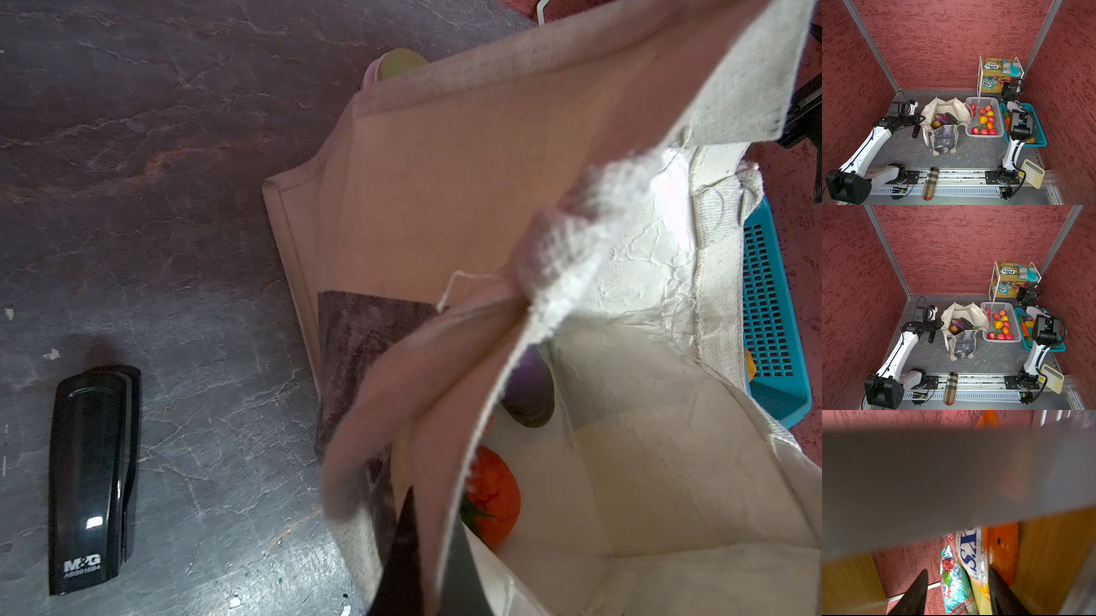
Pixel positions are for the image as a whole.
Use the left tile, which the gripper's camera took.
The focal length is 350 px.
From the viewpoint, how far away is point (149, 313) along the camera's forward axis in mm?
237

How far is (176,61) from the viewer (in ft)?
0.877

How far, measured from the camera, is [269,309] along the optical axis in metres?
0.271

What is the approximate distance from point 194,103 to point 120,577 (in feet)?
0.974

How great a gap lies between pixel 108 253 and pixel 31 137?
0.076 metres

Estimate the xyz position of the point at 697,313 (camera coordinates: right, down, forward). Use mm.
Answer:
(232, 4, 268)

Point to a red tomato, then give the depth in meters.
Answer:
(491,506), 0.250 meters

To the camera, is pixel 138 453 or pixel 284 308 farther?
pixel 284 308

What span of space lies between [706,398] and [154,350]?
0.384 meters

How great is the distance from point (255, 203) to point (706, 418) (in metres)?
0.366

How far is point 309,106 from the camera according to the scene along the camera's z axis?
312mm

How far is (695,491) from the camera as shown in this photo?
224 mm

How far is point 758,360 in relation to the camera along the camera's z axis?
1.947ft

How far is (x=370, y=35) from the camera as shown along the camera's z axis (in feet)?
1.167

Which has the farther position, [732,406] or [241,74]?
[241,74]

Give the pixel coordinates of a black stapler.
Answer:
[93,480]

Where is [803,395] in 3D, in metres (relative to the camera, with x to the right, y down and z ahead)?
(0.654, 0.136, 0.543)

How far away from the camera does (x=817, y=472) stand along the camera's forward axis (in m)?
0.187
